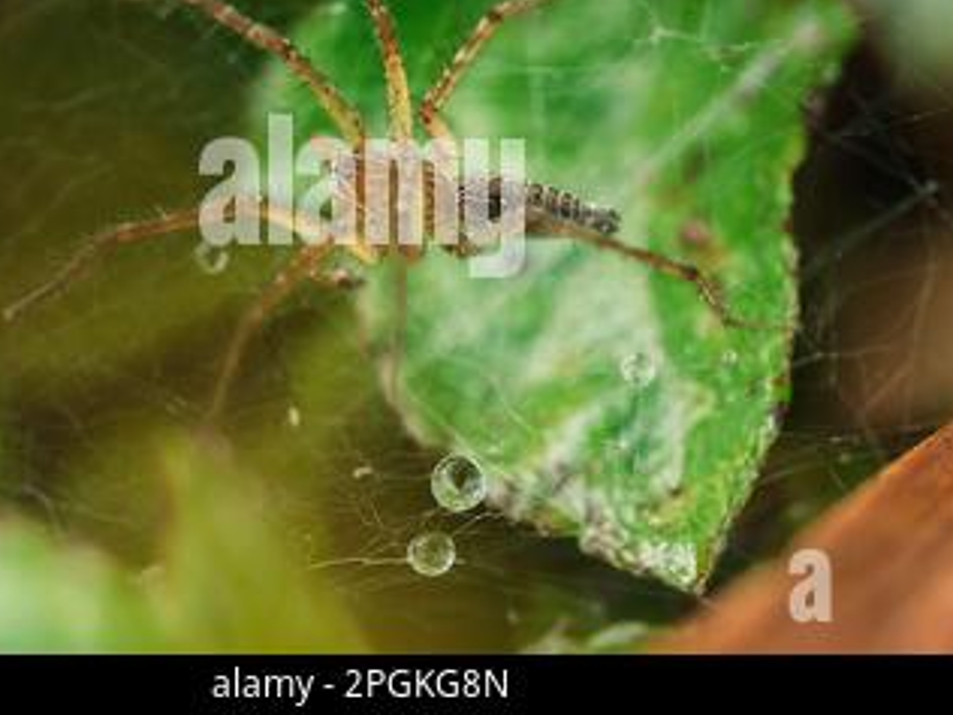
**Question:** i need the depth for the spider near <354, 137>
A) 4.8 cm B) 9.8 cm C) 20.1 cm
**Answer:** B)

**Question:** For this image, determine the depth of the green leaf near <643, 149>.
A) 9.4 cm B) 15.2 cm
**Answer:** A)

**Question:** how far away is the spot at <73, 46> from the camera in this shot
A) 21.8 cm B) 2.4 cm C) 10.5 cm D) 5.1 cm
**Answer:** C)

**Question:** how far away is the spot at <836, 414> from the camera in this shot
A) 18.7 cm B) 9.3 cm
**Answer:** B)

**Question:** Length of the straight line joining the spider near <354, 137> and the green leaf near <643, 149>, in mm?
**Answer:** 13 mm.

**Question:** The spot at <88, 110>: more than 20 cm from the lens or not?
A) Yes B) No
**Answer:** B)

